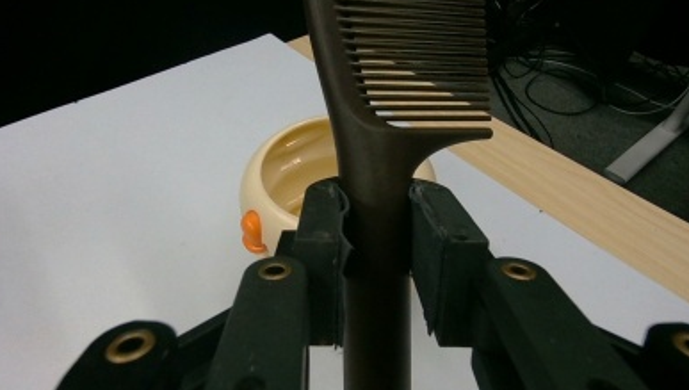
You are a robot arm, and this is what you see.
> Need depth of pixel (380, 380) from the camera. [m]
0.098m
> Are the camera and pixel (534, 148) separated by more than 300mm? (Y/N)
Y
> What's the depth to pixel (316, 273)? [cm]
7.6cm
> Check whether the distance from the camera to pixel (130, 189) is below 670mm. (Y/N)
Y
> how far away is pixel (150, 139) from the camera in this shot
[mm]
370mm
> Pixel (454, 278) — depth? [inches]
2.9in
